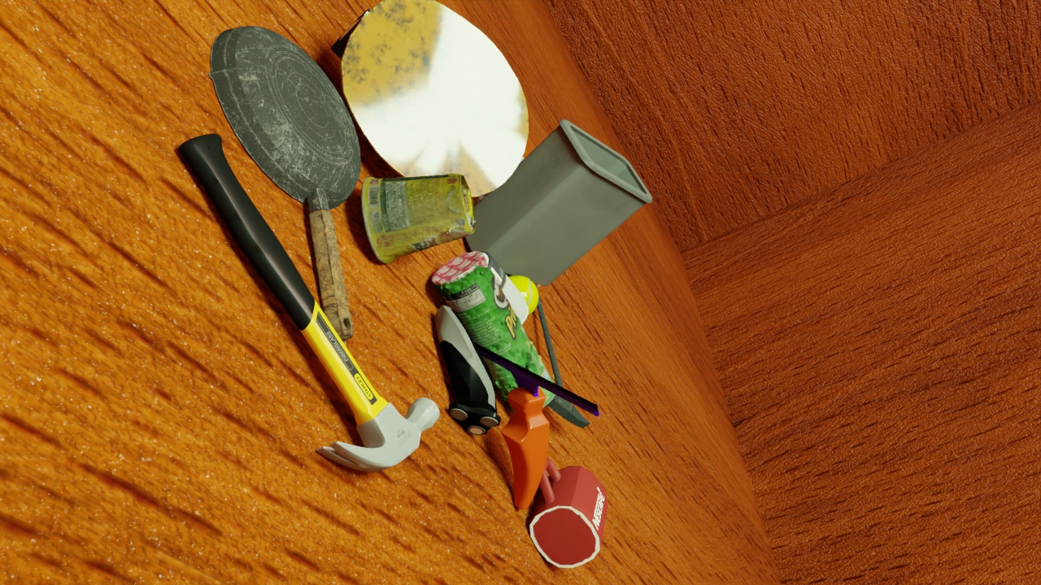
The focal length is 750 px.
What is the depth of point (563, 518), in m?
0.897
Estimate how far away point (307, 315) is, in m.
0.621
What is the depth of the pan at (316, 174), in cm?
74.4
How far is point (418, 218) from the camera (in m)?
0.778
